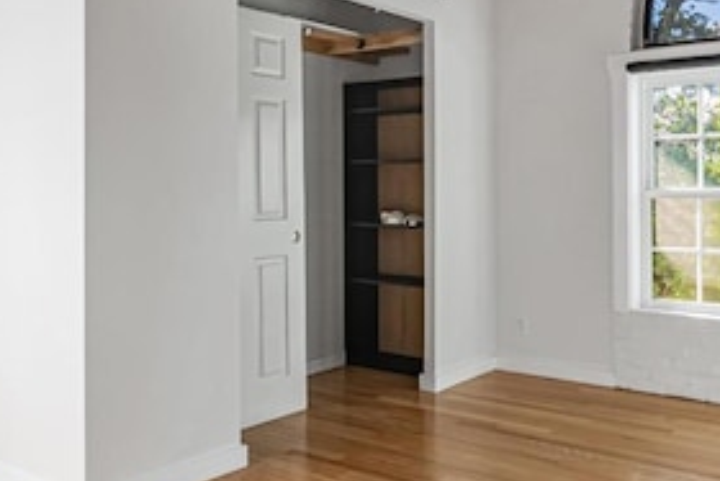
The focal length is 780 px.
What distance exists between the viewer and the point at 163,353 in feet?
11.4

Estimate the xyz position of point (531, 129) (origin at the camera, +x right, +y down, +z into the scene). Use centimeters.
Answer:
(116, -74, 506)

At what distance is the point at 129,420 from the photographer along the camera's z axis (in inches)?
132

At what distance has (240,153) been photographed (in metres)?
4.19

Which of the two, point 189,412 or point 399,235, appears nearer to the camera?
point 189,412

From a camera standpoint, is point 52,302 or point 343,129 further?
point 343,129

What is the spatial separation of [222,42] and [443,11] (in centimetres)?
174

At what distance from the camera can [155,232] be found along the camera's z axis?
3.41 metres

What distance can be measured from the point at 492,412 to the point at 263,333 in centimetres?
132

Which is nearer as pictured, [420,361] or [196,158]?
[196,158]

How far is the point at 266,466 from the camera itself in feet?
12.2

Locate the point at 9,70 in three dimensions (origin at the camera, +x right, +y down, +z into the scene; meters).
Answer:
(-1.42, -0.72, 3.49)

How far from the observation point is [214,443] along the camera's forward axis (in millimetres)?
3644

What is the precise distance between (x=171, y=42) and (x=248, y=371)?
176cm

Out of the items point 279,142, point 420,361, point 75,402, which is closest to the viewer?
point 75,402

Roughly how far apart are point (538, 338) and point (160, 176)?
2771mm

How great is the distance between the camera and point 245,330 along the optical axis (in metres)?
4.25

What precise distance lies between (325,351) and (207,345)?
195cm

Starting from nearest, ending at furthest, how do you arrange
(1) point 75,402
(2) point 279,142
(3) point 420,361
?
(1) point 75,402 → (2) point 279,142 → (3) point 420,361

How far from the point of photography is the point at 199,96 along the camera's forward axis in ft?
11.6

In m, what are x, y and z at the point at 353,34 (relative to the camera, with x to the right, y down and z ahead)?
(-0.02, -1.31, 4.92)

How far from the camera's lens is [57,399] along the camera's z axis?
334 cm

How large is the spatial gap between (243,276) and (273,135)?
778mm
